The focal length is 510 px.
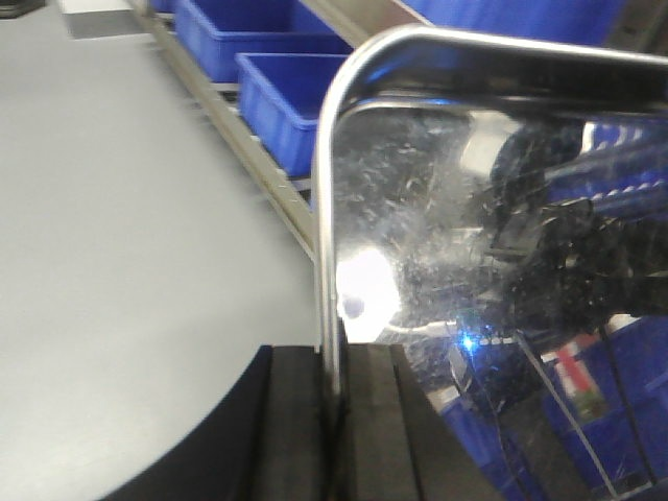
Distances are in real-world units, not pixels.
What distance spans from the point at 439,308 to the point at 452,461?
0.110m

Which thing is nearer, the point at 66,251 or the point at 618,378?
the point at 618,378

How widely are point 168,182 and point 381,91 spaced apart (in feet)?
5.087

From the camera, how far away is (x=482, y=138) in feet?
0.674

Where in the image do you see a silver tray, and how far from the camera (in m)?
(490, 208), 0.202 m

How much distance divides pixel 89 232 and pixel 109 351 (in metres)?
0.470

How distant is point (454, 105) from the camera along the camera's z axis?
203 millimetres

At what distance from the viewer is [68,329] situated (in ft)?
3.877

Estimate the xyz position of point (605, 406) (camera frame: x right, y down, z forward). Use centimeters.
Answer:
(12.0, 7.5, 21.5)

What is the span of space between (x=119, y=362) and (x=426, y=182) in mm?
1088

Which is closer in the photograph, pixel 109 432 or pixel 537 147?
pixel 537 147

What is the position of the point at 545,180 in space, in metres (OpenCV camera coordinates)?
(0.093, -0.019, 0.213)

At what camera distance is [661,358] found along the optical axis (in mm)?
228

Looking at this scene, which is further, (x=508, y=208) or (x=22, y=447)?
(x=22, y=447)

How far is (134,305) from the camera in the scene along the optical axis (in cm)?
122.1

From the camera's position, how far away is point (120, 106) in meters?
2.030

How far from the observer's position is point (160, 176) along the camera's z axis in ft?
5.450

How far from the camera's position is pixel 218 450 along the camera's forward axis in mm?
82
